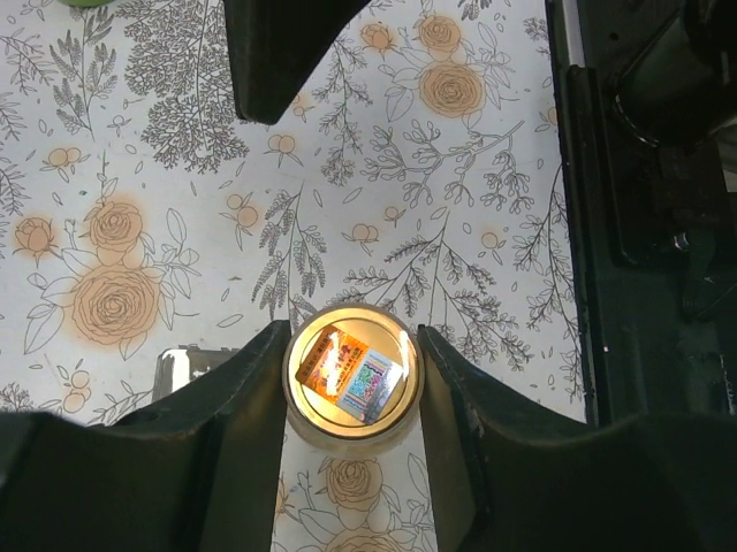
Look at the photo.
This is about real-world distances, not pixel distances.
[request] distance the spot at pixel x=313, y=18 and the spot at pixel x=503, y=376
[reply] 18.5 cm.
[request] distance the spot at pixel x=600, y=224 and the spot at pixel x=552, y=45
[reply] 12.4 cm.
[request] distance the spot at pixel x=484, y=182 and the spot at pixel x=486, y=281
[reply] 5.7 cm.
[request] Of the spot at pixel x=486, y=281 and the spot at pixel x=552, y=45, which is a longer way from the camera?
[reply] The spot at pixel x=552, y=45.
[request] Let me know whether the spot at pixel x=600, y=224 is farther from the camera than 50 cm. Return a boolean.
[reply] False
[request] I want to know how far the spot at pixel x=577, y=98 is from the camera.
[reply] 27.1 cm.
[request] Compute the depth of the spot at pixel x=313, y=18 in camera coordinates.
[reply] 9.0 cm.
